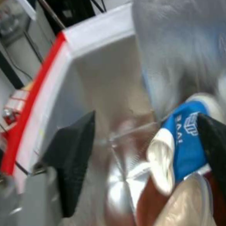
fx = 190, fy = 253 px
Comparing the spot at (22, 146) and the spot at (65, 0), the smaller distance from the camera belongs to the spot at (22, 146).
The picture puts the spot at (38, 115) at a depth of 20.2 cm.
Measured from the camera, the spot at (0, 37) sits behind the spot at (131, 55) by 120.5 cm.
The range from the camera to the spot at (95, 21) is 27.0 cm.
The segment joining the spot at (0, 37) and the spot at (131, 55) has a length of 152.8 cm.
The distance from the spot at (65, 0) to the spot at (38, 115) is 228.3 cm.
